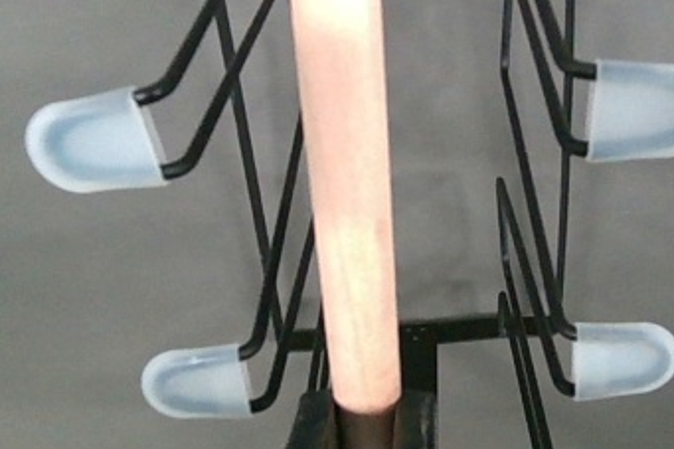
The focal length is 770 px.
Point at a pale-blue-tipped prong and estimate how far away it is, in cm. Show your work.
Position in the image: (91, 143)
Endpoints: (26, 152), (158, 134)
Size in pixels = √((158 − 26)² + (152 − 134)²) = 133 px
True size ≈ 2.1 cm
Depth = focal length × true size / size in pixels = 770 × 2.1 / 133 = 12.2 cm
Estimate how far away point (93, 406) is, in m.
0.38
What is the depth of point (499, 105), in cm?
33.9
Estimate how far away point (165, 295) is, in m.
0.37
